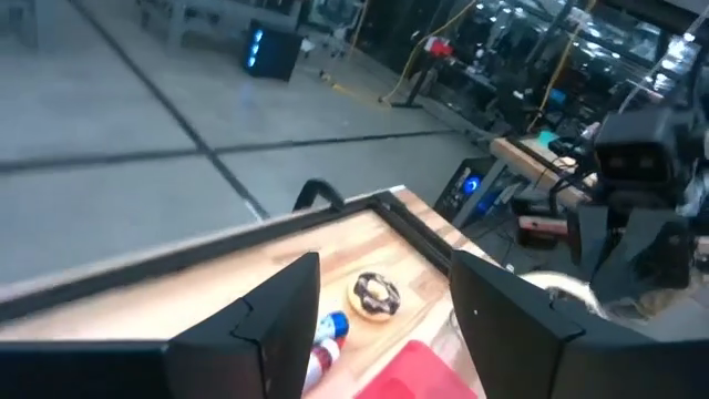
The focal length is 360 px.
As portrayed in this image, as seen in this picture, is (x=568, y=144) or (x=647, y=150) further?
(x=568, y=144)

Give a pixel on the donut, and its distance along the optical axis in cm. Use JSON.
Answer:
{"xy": [374, 294], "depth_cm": 55.2}

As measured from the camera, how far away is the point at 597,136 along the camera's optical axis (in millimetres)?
267

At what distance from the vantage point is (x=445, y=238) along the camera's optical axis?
83.2cm

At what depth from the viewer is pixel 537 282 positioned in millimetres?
211

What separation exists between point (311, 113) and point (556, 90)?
110.48 inches

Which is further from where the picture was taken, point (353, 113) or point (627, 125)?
point (353, 113)

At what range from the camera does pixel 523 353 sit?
6.9cm

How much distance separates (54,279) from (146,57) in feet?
11.125

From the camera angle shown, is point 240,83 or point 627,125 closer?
point 627,125

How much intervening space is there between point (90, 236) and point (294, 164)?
4.671 ft

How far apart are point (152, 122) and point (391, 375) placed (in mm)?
2437

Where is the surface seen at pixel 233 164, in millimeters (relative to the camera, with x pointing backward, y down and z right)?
(-2337, -250, -808)

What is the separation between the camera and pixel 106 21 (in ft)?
10.920

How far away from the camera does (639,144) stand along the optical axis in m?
0.248

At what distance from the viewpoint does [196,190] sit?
1993 millimetres

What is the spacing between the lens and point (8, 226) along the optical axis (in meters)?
1.365

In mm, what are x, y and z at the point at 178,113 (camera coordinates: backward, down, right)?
(-2556, -640, -1277)
